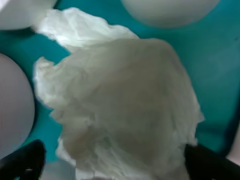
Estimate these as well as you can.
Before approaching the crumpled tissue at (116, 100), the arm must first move 0.1 cm to the right and 3.6 cm up.
